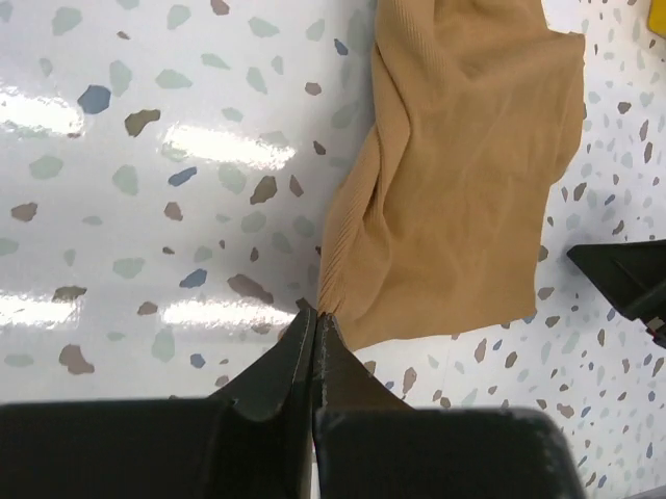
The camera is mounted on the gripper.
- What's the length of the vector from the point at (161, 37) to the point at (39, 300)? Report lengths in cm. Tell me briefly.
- Roughly 14.7 centimeters.
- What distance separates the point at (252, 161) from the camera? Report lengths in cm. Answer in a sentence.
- It's roughly 23.5 centimeters from the lens.
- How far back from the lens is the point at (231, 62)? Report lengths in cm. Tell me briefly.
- Roughly 22.3 centimeters.
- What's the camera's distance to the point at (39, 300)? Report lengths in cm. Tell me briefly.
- Depth: 20.0 centimeters.
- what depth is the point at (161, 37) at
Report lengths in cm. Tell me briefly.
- Looks like 20.7 centimeters.
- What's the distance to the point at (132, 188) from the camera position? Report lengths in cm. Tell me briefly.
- Close to 21.1 centimeters.
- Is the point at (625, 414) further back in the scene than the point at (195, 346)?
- Yes
